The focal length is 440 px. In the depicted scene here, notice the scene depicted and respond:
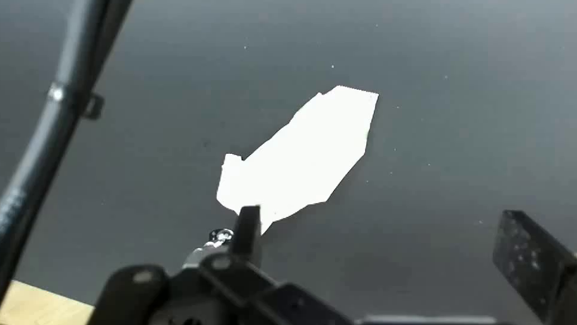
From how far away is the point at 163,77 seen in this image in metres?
0.628

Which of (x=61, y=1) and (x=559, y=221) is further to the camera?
(x=61, y=1)

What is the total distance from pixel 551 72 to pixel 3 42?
0.754 metres

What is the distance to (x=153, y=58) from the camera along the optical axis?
0.624 metres

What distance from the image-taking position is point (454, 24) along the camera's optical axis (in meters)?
0.534

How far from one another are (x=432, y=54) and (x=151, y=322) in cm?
52.5

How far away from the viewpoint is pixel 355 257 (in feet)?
2.085

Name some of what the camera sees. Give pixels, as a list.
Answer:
- dark cable (34, 166)

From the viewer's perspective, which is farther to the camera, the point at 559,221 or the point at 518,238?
the point at 559,221

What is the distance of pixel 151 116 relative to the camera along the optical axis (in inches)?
25.43

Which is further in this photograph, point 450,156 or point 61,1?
point 61,1

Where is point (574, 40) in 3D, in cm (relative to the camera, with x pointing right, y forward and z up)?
(33.7, 51.2, 14.3)

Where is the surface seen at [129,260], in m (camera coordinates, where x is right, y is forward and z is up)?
(-0.258, 0.716, -0.160)

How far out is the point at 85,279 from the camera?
0.744 metres

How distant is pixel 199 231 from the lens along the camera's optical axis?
67.6cm

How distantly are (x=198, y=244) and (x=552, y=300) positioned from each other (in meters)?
0.605

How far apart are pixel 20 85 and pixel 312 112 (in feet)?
1.465

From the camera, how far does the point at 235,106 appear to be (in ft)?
2.022
